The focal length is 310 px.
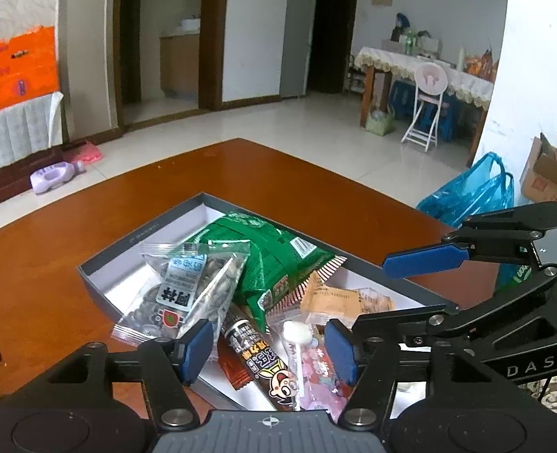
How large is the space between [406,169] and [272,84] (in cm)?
185.6

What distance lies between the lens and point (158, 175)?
1.517 ft

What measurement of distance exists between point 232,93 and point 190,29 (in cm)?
91.9

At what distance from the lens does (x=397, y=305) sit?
25.7cm

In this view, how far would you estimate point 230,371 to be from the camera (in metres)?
0.19

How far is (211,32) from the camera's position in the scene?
2.31 metres

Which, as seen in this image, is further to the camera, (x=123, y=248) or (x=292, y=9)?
(x=292, y=9)

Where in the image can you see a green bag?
(263, 253)

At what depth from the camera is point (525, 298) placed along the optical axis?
10.5 centimetres

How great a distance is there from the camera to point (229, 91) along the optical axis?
2707mm

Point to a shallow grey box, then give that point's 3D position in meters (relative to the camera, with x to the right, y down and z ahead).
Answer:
[126, 239], at (-0.140, 0.010, 0.263)

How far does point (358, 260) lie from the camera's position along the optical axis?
279 mm

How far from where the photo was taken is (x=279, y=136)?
7.105 feet

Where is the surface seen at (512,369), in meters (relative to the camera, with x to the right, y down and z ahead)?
(0.090, 0.051, 0.083)

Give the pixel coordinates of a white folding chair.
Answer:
(427, 104)

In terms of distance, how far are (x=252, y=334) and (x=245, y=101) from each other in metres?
3.02

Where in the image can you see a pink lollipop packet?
(313, 365)

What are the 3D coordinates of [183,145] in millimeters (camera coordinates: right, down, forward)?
(-602, -529, 1887)

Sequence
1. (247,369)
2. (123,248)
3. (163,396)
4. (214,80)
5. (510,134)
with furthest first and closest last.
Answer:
(214,80) > (510,134) > (123,248) > (247,369) > (163,396)

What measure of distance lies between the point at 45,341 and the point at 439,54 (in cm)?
448.5

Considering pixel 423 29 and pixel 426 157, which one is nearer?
pixel 426 157

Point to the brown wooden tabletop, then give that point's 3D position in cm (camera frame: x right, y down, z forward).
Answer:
[35, 282], at (-25.5, 5.3, 24.9)

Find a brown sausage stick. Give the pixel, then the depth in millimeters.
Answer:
(259,361), 186 millimeters
